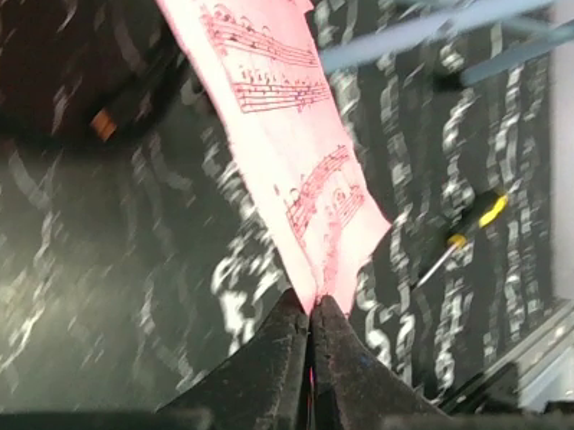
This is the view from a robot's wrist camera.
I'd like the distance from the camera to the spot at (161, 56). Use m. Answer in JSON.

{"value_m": 0.353}

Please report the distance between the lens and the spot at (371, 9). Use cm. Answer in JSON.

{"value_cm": 48.2}

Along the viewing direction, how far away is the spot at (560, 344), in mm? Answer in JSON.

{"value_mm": 829}

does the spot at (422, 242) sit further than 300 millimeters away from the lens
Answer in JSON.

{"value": true}

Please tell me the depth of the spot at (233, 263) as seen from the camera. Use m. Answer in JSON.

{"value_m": 0.403}

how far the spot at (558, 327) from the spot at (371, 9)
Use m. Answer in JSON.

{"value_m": 0.551}

